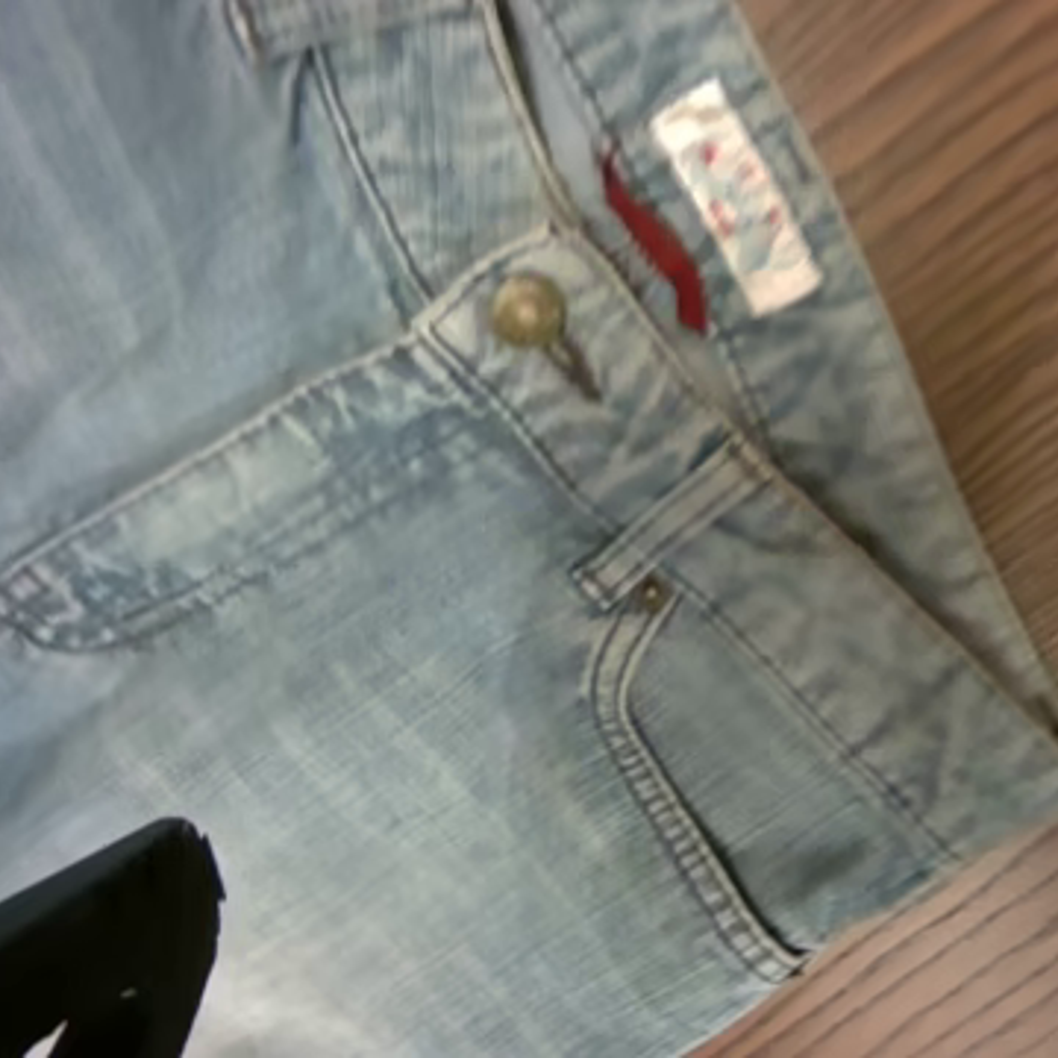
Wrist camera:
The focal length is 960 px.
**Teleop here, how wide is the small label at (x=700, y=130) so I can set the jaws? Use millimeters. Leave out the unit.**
18

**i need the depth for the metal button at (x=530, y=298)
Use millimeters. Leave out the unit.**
233

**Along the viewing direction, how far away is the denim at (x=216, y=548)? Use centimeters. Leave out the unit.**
25.4

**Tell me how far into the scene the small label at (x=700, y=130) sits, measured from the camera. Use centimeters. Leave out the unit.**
22.1

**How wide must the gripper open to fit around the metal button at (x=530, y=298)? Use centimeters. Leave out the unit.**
1.8

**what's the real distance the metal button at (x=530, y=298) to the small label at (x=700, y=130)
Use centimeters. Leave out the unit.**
5.6

